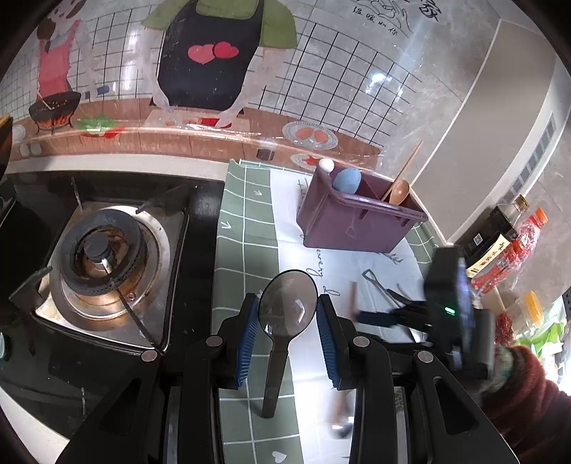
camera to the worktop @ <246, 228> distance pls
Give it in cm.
30.6 centimetres.
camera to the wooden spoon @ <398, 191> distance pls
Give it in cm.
34.7 centimetres.
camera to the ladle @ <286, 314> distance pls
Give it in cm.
12.2 centimetres.
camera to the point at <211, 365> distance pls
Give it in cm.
6.4 centimetres.
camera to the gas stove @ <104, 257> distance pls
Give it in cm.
17.6 centimetres.
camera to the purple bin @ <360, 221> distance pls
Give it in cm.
29.9 centimetres.
